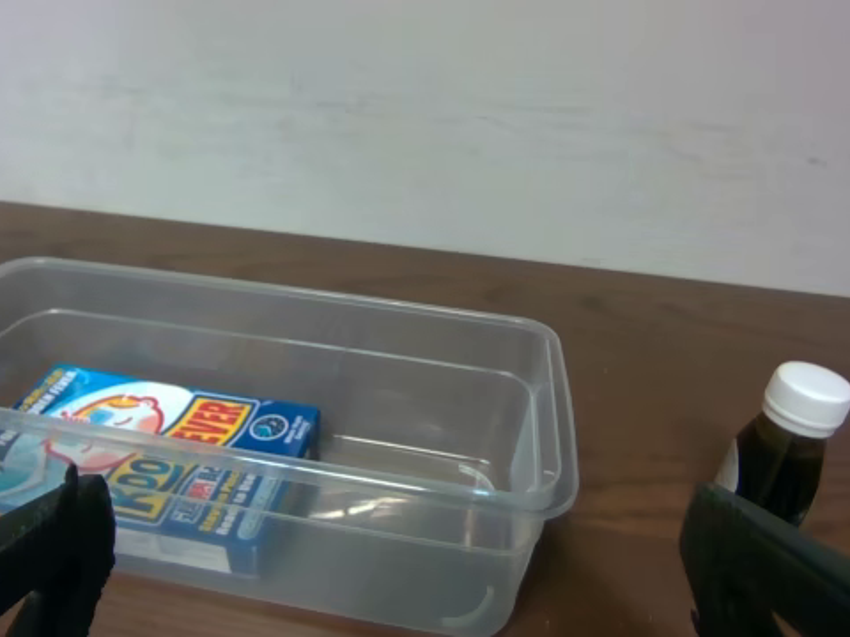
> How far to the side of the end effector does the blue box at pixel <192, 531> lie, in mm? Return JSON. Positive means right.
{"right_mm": -87}
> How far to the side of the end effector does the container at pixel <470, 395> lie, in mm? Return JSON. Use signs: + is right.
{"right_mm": 40}
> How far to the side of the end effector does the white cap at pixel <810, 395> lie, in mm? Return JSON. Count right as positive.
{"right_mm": 171}
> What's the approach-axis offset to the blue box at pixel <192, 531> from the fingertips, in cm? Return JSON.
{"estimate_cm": 10.9}
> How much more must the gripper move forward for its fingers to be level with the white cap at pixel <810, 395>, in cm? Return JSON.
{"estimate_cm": 13.2}
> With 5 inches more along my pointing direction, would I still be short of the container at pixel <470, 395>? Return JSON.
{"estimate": true}
